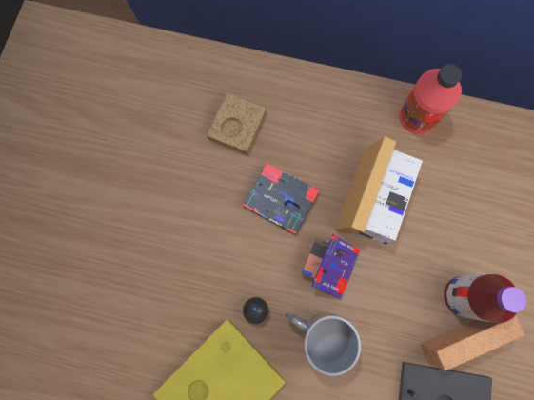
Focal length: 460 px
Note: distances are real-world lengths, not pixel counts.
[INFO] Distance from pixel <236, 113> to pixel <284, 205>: 172 mm
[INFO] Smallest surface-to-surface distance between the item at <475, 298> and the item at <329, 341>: 157 mm
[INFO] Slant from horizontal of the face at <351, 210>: 78°
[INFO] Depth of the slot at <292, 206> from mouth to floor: 14 mm
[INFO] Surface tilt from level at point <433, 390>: 0°
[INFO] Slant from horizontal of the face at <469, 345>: 0°
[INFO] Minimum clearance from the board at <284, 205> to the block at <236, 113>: 37 mm
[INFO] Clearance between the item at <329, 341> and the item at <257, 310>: 31 mm
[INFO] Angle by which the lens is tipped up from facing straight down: 11°
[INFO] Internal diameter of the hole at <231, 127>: 36 mm
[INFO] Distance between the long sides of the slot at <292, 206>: 14 mm
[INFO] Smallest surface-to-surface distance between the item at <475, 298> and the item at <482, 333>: 6 mm
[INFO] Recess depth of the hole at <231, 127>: 9 mm
